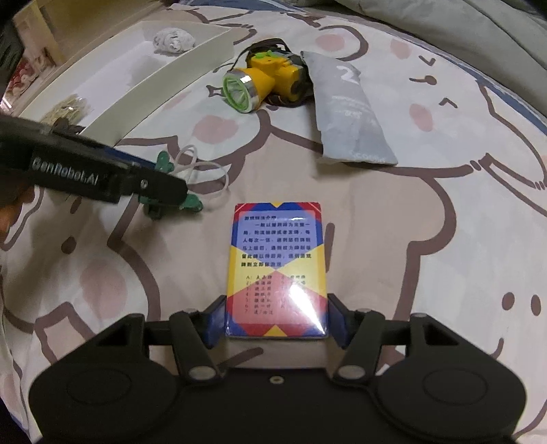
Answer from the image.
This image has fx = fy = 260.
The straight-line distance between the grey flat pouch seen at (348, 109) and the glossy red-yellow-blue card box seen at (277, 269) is 144 mm.
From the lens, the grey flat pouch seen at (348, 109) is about 186 mm away.
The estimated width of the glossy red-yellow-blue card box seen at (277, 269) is 54 mm.
